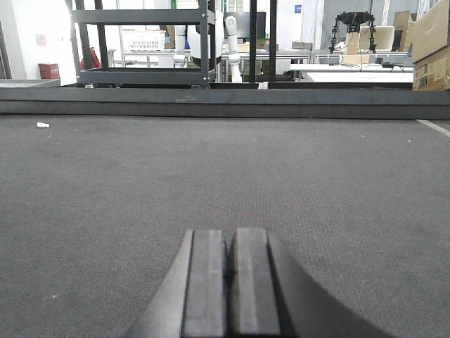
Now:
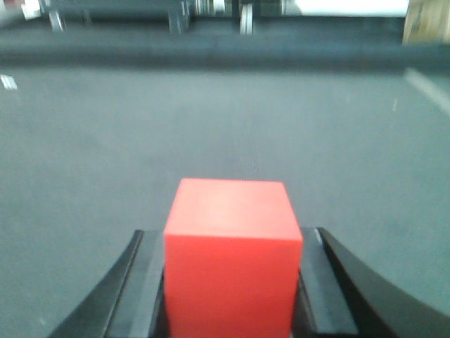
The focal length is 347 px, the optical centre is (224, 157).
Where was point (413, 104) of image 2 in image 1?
[428, 141]
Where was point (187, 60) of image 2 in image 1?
[207, 109]
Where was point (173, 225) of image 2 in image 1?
moved
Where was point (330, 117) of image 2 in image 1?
[346, 150]
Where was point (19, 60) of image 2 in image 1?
[54, 110]
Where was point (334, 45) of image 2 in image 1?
[346, 93]
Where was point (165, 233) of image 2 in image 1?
moved
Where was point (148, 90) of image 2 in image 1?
[169, 131]
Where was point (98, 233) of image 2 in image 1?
[116, 230]
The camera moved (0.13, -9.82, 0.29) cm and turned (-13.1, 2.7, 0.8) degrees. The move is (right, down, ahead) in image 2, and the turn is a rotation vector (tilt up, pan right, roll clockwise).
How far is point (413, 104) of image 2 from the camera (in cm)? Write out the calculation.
In image 1: (428, 141)
Lens distortion: small
Corrected for the turn = (428, 141) rotated by (13.1, -2.7, -0.8) degrees = (413, 58)
Parallax in y = 58 - 104 = -46 px
Pixels from centre = 58 - 157 = -99 px
Depth = (focal length · move down - pixels from centre · move ahead) / parallax = (347 · (-9.82) - (-99) · 0.29) / (-46) = (-3407.54 - (-28.71)) / (-46) = -3378.83 / (-46) = 73.5 cm
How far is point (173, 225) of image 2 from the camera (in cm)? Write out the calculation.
In image 1: it moved, so can't triangulate
Depth by eye ≈ 8.6 cm
